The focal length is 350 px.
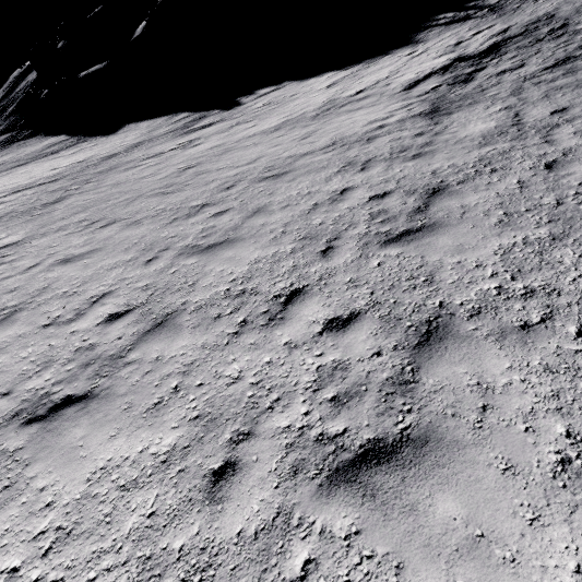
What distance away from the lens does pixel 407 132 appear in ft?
36.2

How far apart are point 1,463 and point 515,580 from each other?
17.3ft

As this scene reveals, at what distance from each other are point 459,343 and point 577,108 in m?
9.05

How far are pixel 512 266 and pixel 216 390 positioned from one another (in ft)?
14.1

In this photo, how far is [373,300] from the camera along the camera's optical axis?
4915 millimetres

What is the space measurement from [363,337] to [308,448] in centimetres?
159

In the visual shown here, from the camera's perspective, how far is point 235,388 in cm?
418

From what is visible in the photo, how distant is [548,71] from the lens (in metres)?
12.1

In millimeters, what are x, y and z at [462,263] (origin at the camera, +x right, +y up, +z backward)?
(2520, 394, -5118)

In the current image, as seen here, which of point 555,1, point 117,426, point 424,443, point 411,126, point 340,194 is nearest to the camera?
point 424,443

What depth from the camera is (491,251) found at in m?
5.18

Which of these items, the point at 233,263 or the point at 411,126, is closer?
the point at 233,263

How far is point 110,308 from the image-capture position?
658 cm

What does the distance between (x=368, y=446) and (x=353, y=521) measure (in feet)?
2.17

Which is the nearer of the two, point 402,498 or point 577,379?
point 402,498

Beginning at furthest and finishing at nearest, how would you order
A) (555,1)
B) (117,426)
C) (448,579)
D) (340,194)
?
(555,1)
(340,194)
(117,426)
(448,579)

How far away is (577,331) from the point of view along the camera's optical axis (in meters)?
3.72

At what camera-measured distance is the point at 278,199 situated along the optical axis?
29.9 feet

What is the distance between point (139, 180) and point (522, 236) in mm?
14460

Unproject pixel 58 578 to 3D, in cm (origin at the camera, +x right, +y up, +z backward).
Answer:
(-194, -240, -287)

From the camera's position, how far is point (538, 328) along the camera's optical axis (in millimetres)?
3871

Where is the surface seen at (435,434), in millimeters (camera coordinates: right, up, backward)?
(1321, -1314, -3151)

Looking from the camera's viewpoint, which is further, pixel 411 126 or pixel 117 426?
pixel 411 126
